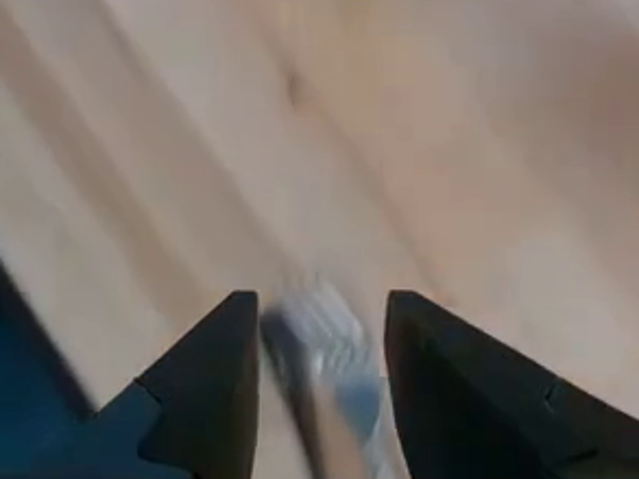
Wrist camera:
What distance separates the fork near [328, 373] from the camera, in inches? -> About 10.6in.
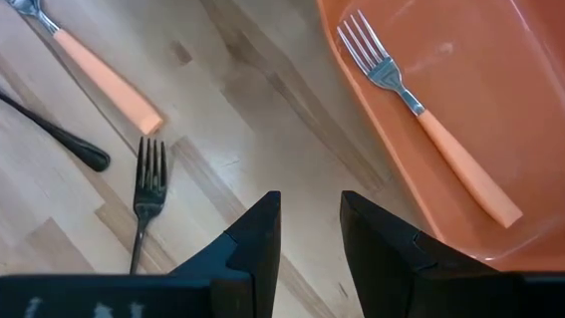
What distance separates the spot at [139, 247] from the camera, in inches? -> About 10.6in.
